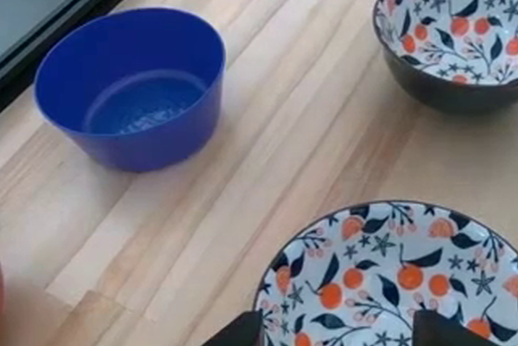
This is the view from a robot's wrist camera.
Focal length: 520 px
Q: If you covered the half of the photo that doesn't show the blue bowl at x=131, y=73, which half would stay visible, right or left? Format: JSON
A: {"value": "left"}
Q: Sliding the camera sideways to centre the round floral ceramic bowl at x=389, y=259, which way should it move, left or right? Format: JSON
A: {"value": "right"}
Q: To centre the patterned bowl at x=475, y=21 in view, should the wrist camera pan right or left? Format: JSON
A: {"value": "right"}
